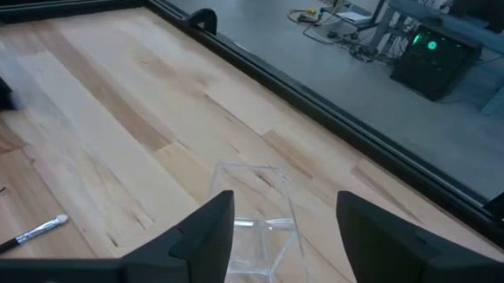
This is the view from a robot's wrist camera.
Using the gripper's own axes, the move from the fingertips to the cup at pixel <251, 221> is one inch left, four inches down and six inches forward.
